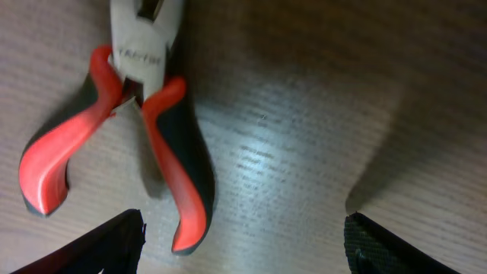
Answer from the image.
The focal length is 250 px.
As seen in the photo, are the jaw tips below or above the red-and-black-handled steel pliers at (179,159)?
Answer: The jaw tips appear below the red-and-black-handled steel pliers at (179,159) in the photo.
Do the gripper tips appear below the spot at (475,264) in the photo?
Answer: No.
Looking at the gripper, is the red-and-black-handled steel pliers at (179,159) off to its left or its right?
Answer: Left, I think.
